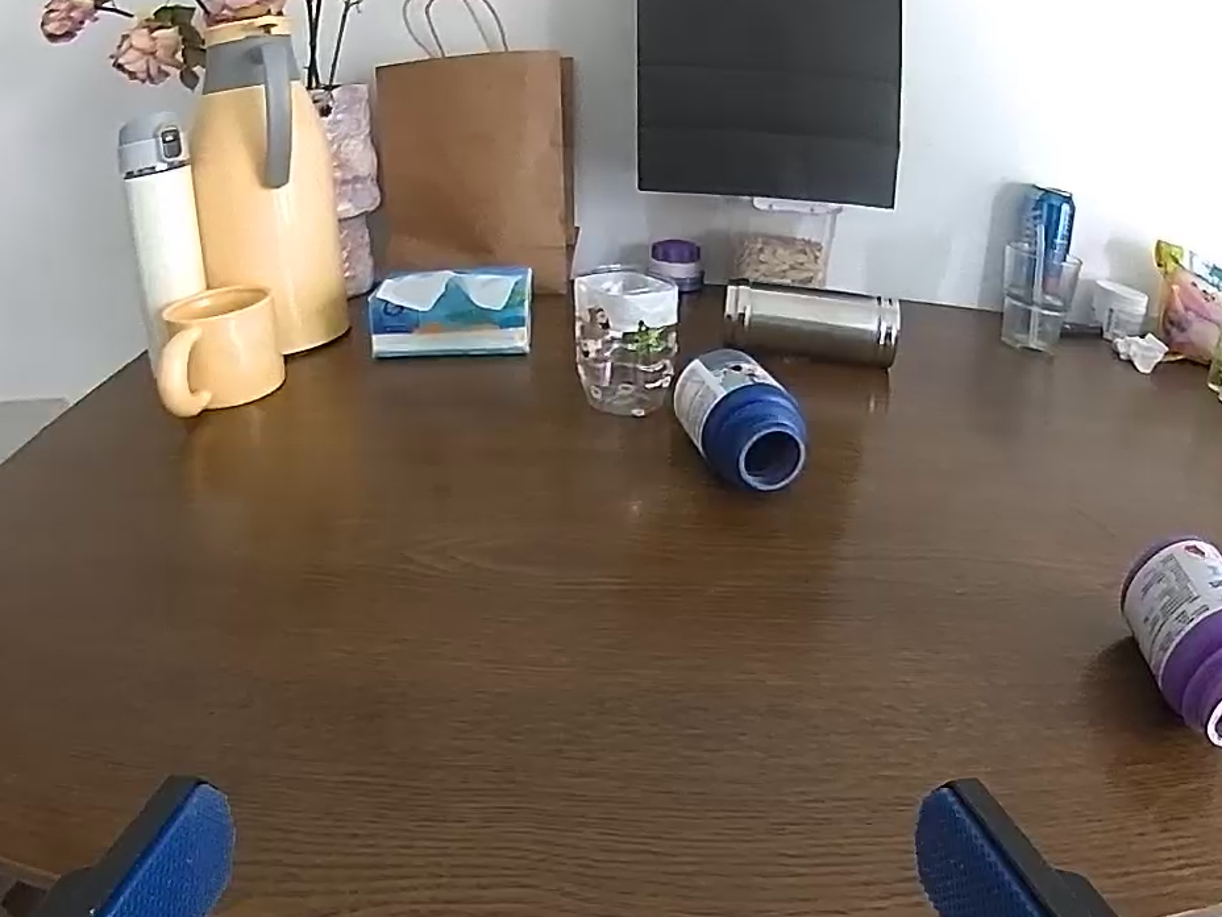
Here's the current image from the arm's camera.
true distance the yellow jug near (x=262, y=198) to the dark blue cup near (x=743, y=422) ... 43.8 centimetres
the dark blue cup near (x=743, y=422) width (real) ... 6.3 centimetres
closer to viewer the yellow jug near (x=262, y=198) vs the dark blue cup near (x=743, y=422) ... the dark blue cup
